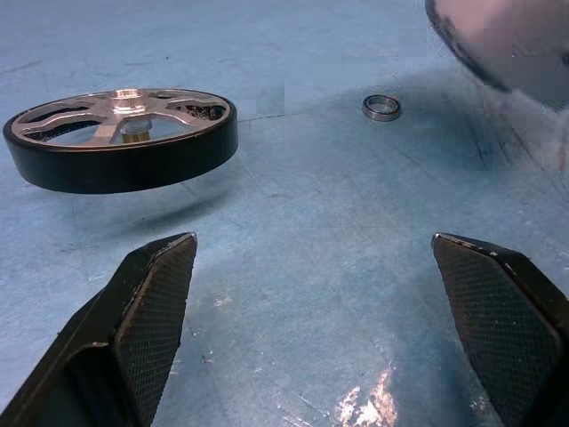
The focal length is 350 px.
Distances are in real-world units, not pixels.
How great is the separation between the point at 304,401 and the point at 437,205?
10.0 centimetres

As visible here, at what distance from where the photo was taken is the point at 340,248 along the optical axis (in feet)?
0.45

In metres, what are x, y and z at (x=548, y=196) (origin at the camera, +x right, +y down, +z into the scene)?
(0.121, -0.010, 0.160)

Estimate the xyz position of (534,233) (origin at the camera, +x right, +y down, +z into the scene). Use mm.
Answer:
(103, 7, 144)

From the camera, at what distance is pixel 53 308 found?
0.12 metres

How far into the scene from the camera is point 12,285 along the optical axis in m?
0.12

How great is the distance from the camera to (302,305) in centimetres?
12.0

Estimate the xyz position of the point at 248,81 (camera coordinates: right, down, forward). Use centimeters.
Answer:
(-2.4, -8.5, 22.0)

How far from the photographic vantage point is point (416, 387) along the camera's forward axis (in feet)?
0.34

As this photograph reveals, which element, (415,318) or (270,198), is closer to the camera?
(415,318)

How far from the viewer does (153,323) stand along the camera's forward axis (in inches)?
2.86

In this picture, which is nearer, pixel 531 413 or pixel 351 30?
pixel 531 413

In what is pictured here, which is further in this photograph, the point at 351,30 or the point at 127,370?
the point at 351,30

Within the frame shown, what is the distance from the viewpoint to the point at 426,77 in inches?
9.16

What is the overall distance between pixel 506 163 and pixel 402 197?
2.55 inches

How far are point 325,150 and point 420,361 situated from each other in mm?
106

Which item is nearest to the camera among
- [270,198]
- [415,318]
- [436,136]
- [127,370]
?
[127,370]

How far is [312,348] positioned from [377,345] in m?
0.02

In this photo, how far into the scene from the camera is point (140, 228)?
141mm

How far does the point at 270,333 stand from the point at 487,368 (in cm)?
6.2

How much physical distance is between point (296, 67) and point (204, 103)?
99 mm

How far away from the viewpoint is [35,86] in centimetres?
21.3

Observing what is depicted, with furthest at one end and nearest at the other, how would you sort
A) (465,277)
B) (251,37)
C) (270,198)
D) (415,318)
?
(251,37) > (270,198) > (415,318) > (465,277)
